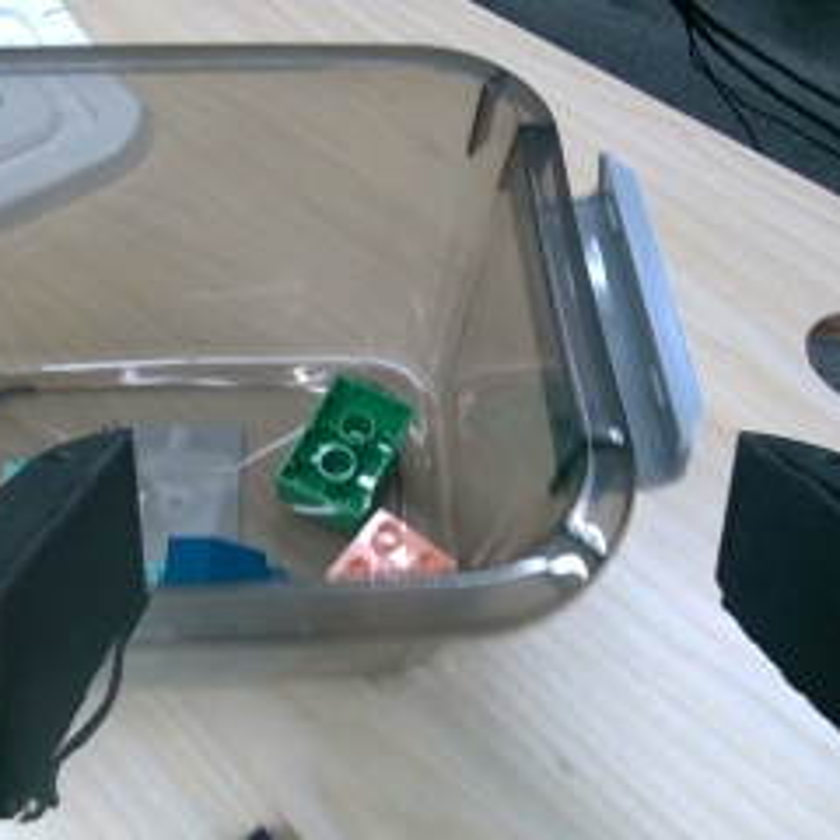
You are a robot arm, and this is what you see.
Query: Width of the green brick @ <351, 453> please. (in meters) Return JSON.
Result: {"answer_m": 0.034}
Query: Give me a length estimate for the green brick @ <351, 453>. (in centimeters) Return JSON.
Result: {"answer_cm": 5.3}
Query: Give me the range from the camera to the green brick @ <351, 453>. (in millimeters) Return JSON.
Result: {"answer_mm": 270}
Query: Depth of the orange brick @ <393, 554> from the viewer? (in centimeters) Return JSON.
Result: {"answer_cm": 24.6}
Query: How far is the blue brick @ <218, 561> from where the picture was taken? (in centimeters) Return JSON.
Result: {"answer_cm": 23.7}
